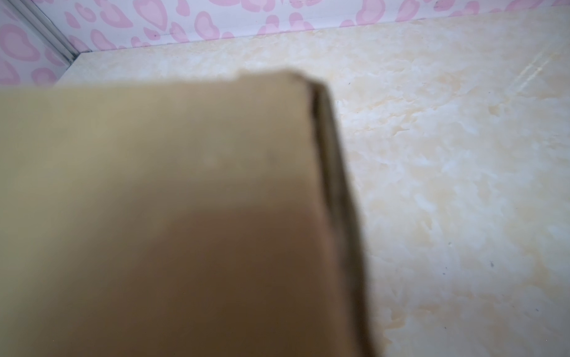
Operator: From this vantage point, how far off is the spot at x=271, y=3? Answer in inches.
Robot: ~17.7 in
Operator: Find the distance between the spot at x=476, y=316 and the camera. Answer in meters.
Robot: ~0.201 m
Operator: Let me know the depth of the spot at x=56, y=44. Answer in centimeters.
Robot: ~53.2 cm
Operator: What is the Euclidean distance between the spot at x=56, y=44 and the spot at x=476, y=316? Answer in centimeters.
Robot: ~95.3 cm
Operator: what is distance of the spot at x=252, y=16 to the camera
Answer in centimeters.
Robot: ~47.4 cm
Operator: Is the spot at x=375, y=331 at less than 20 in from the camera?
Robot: yep
